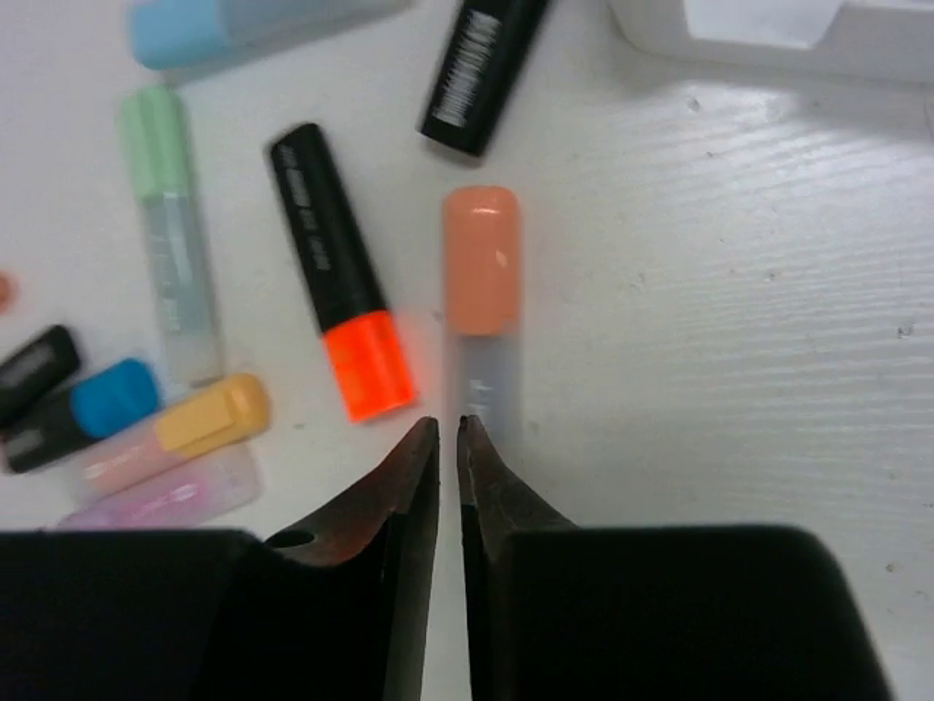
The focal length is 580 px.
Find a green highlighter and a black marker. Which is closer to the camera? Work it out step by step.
Green highlighter: pixel (153, 130), depth ≈ 21.9 cm
Black marker: pixel (493, 29), depth ≈ 17.0 cm
Depths: 17.0 < 21.9
Closer: black marker
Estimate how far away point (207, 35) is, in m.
0.206
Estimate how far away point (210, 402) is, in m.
0.221
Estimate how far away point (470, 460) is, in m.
0.109
